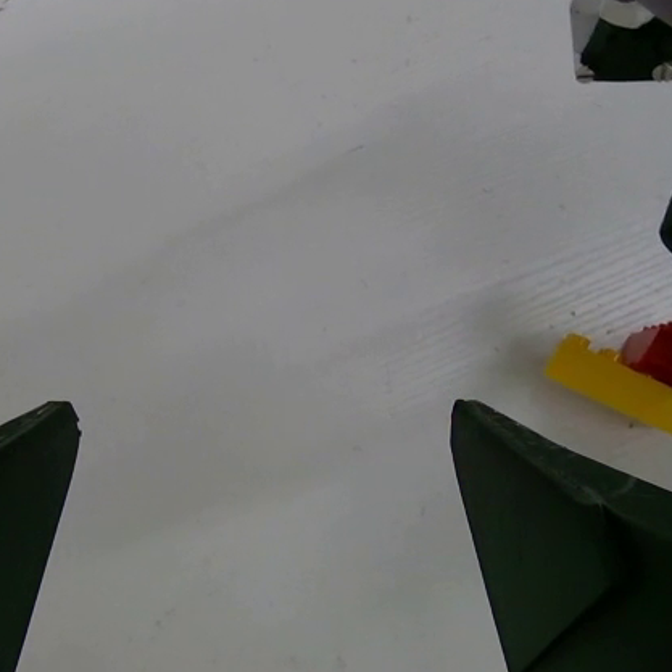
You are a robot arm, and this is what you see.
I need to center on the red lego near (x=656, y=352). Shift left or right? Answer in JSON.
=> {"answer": "right"}
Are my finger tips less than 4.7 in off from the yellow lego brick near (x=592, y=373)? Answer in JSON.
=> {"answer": false}
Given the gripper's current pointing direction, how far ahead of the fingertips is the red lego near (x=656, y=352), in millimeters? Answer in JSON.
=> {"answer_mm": 88}
